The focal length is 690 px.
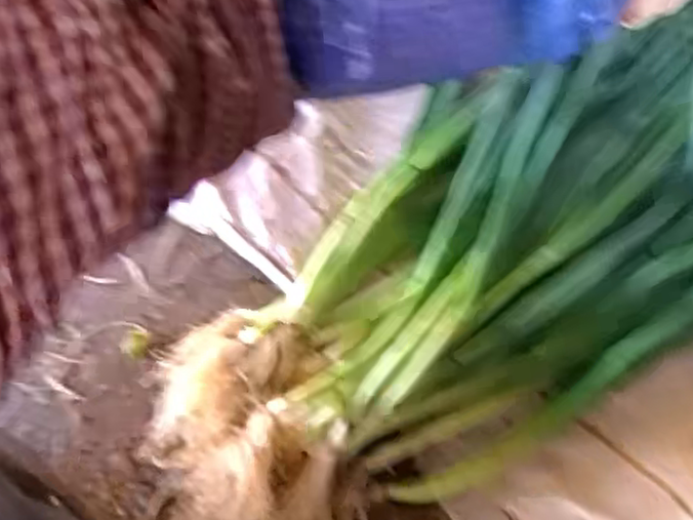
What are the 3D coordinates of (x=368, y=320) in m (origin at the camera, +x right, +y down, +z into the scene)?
(0.025, 0.052, 0.643)

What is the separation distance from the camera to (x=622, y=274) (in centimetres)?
58.8

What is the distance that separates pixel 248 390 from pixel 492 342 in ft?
0.679

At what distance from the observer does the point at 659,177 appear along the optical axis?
0.607 meters

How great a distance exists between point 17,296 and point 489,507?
1.618ft

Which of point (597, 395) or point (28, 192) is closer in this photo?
point (28, 192)

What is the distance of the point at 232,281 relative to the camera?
710 millimetres

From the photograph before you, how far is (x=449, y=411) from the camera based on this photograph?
61.4 centimetres

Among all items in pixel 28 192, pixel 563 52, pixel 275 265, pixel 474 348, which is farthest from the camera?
pixel 275 265

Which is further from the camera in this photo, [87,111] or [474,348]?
[474,348]

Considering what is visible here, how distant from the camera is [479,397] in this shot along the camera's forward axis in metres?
0.613

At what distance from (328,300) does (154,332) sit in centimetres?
17.3

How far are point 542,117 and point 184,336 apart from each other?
1.288ft

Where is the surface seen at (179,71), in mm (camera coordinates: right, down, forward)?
(-60, -71, 260)

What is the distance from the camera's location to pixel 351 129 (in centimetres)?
70.8

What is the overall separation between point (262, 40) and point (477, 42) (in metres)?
0.115

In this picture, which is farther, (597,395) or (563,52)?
(597,395)

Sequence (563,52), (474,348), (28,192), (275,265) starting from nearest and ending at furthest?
(28,192) < (563,52) < (474,348) < (275,265)

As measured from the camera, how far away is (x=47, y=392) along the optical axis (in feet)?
2.319

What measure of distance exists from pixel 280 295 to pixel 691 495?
1.322 ft

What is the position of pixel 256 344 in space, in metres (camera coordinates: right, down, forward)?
(-0.070, 0.067, 0.617)

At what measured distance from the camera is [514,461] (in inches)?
23.92

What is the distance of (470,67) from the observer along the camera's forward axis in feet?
1.197
